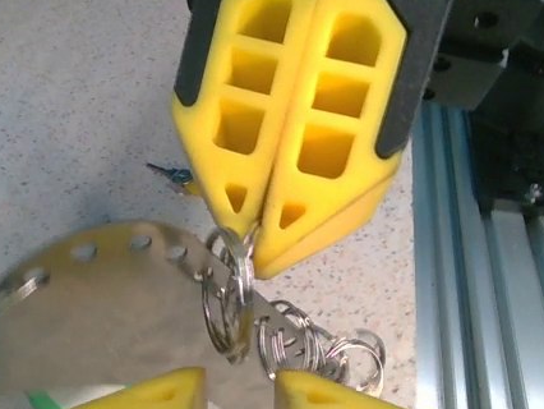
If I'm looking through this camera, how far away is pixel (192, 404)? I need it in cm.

around 7.4cm

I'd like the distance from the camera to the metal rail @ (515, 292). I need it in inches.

around 12.6in

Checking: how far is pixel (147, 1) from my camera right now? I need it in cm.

around 57.5cm

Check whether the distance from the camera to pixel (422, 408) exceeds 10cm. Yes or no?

yes

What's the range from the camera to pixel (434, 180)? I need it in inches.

around 15.3in

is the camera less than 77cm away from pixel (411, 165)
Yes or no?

yes

